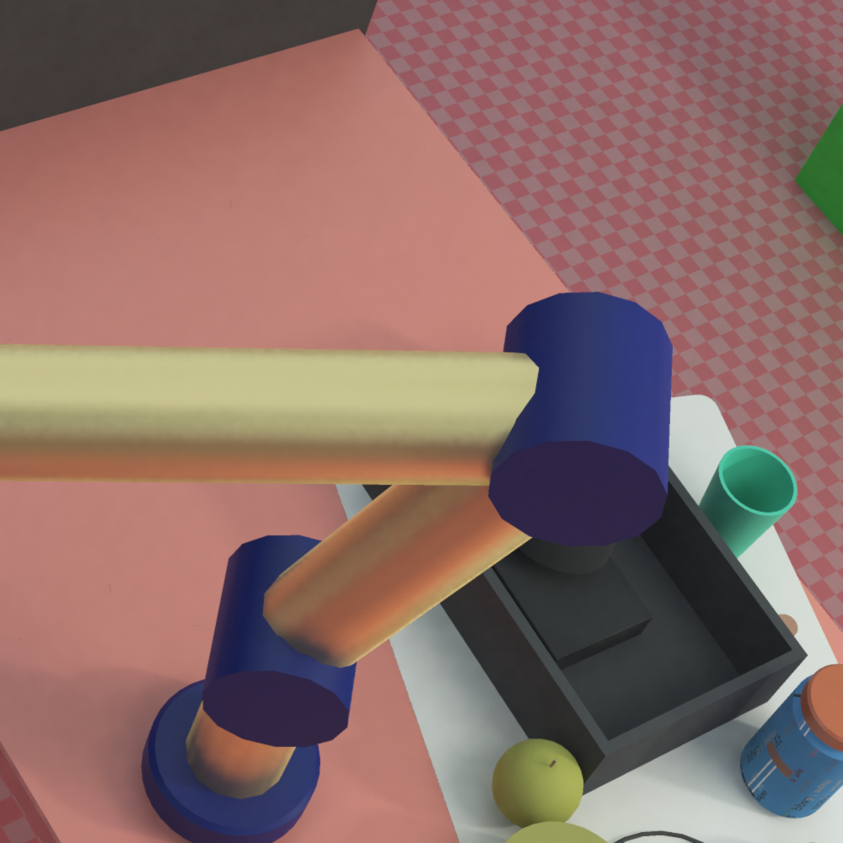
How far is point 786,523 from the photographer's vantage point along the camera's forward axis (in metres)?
2.65

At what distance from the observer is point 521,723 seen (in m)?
1.51

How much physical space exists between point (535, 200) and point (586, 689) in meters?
1.42

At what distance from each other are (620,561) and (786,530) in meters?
1.06

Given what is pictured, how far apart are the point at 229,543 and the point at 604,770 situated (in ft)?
1.07

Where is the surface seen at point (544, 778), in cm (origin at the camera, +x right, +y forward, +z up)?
(8.6, 142.8, -25.0)

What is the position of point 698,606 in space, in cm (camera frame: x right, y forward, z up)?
(21.9, 161.5, -14.6)

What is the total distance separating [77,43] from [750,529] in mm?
677

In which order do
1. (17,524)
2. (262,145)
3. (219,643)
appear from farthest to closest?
1. (262,145)
2. (17,524)
3. (219,643)

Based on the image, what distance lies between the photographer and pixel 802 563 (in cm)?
261.9

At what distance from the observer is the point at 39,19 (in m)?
1.63

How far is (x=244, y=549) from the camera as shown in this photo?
128.6 cm

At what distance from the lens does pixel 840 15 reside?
130.39 inches

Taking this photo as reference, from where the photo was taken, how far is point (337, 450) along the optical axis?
103.1 centimetres

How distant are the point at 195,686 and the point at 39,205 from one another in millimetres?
472

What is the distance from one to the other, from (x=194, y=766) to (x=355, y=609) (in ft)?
0.85

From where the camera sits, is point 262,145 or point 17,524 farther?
point 262,145

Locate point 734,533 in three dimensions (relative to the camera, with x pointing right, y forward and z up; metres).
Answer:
(0.246, 1.605, -0.088)

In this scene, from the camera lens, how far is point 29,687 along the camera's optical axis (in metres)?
1.43

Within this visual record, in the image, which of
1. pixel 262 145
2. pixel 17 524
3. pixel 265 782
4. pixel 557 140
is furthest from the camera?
pixel 557 140

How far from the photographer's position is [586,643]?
1539 millimetres

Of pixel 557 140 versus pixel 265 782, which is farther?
pixel 557 140
